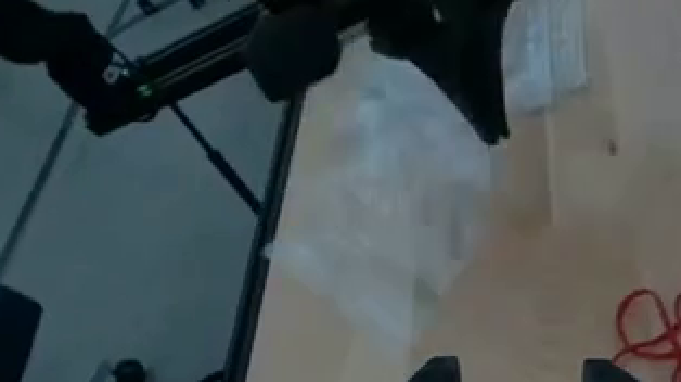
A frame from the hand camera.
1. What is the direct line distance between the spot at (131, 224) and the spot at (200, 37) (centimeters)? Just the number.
145.1
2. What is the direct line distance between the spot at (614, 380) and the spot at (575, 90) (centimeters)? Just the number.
36.8
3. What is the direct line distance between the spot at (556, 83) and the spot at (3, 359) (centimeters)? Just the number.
100.5
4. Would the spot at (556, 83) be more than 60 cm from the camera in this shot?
no
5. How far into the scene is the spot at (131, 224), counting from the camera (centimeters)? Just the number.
209.8
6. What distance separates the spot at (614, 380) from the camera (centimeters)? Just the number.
8.6
